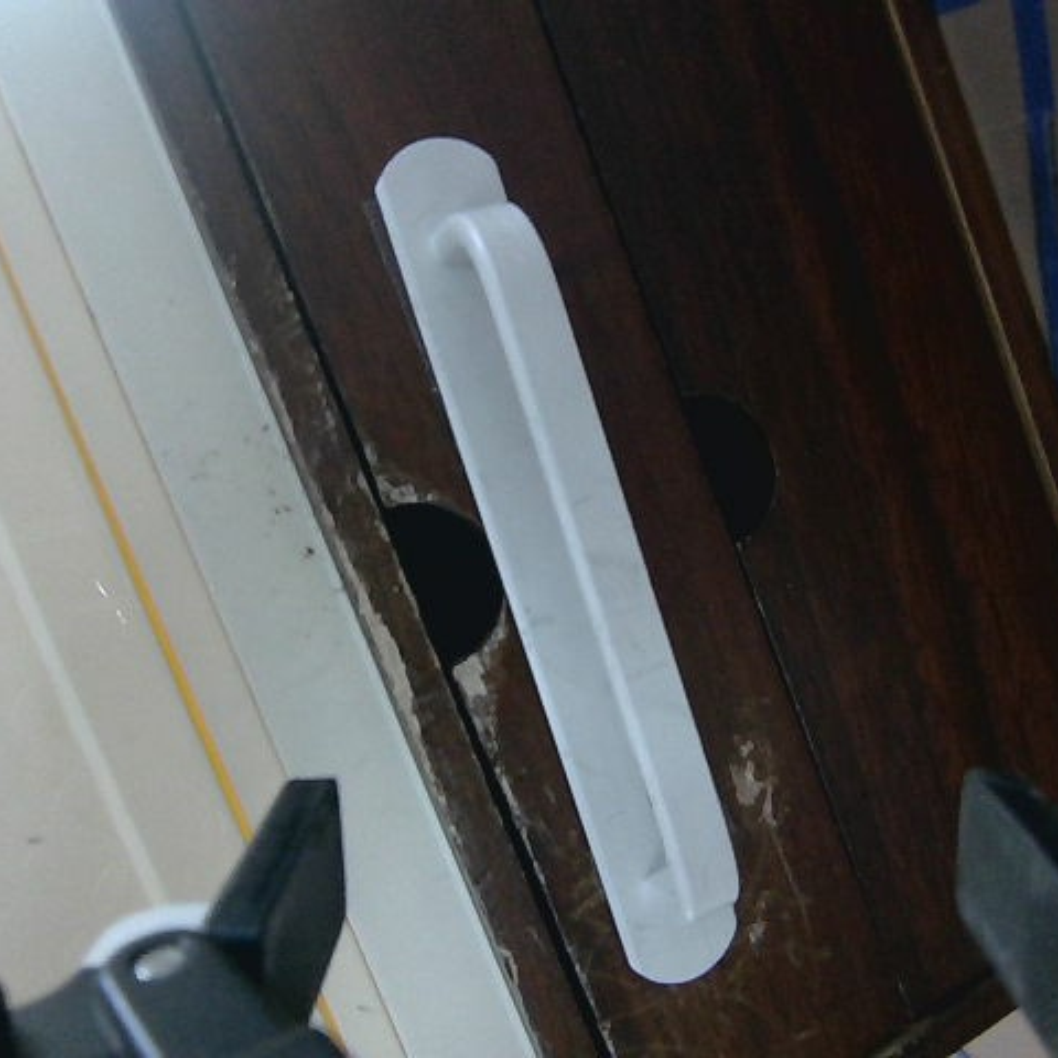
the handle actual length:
21 cm.
